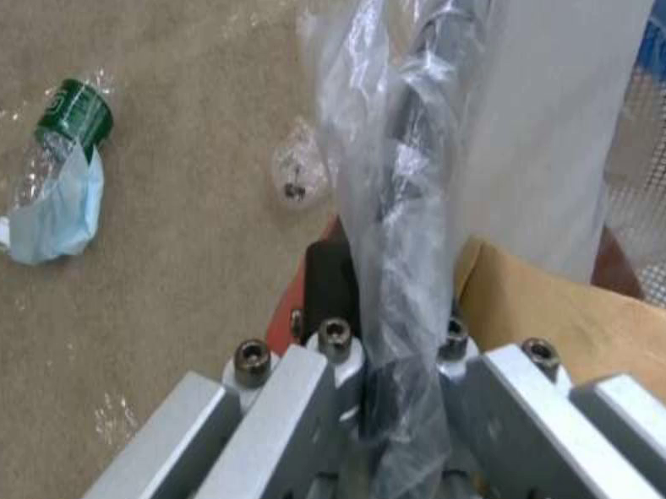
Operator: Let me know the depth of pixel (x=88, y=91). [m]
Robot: roughly 0.442 m
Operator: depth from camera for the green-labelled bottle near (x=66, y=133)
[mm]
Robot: roughly 420 mm
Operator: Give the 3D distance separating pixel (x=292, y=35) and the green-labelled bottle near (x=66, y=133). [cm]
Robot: roughly 35.6 cm
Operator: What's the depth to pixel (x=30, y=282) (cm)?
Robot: roughly 41.8 cm
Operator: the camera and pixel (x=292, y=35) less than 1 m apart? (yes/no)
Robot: yes
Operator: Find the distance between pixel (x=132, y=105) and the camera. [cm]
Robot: roughly 52.2 cm
